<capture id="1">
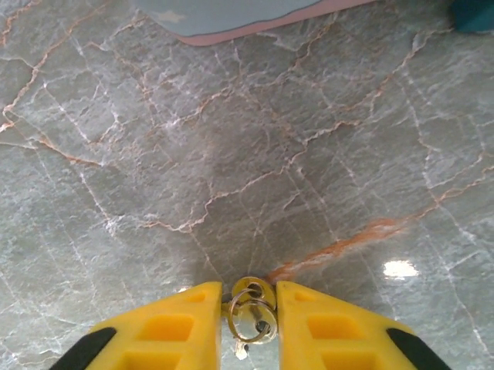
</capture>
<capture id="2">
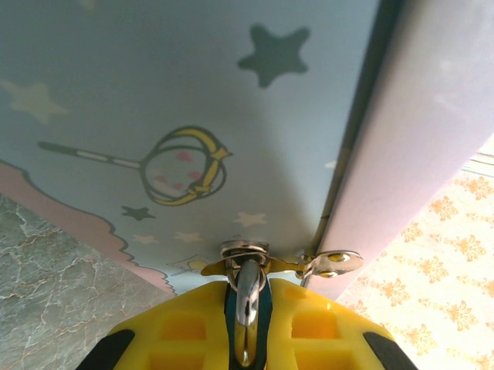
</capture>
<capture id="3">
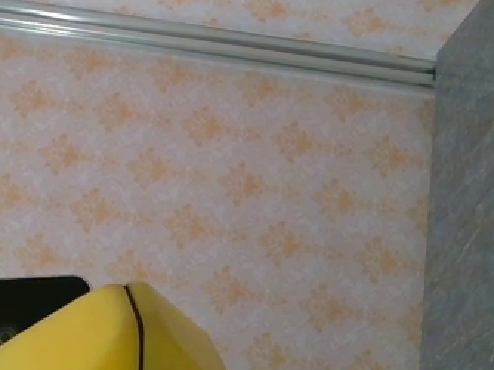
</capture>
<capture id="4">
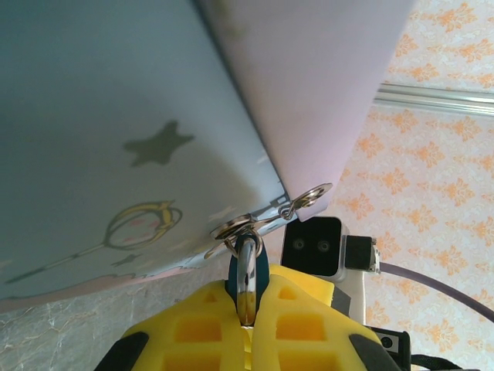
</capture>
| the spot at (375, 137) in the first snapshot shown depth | 8.2 centimetres |
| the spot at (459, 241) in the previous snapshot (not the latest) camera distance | 61.3 centimetres |
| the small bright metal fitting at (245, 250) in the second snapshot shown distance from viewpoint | 7.7 centimetres |
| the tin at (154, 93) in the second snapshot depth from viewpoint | 4.0 centimetres |
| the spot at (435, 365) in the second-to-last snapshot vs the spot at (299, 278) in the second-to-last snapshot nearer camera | the spot at (435, 365) in the second-to-last snapshot |
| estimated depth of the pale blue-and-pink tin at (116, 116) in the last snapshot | 4.5 centimetres |
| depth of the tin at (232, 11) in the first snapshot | 8.2 centimetres |
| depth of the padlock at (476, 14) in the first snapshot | 6.7 centimetres |
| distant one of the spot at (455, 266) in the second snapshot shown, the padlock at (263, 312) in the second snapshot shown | the spot at (455, 266) in the second snapshot shown |
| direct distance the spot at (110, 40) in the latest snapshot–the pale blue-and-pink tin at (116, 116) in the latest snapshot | 1.2 centimetres |
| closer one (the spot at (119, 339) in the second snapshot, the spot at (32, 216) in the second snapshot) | the spot at (119, 339) in the second snapshot |
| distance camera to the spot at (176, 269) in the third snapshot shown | 72.5 centimetres |
